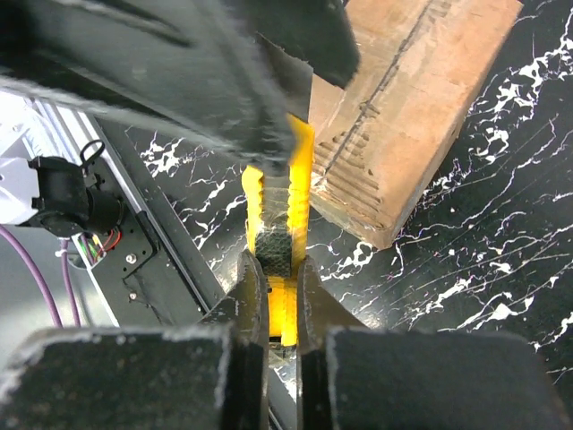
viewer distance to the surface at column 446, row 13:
8.8 inches.
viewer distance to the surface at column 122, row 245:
20.5 inches.
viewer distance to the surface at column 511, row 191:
15.4 inches.
